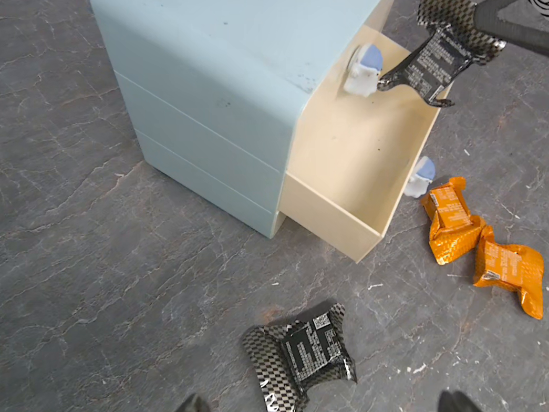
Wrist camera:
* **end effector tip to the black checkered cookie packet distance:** 246 mm
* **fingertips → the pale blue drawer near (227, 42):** 166 mm
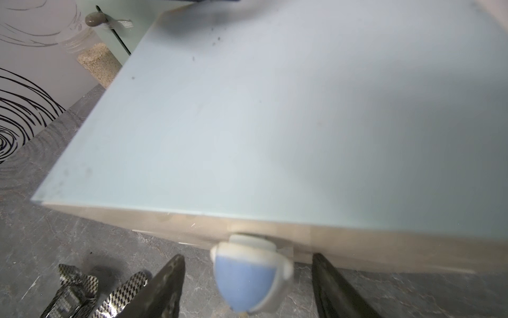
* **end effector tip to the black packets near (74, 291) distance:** 236 mm
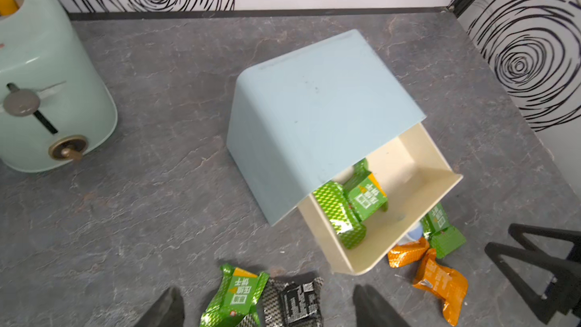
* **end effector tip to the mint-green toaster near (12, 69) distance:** 268 mm
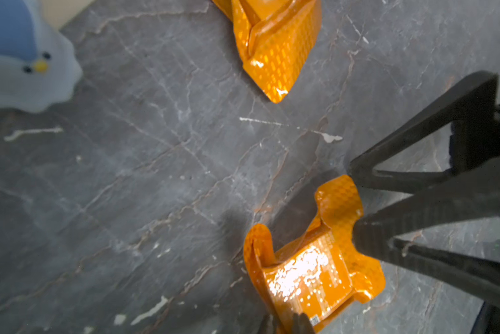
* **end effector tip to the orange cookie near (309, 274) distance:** 22 mm
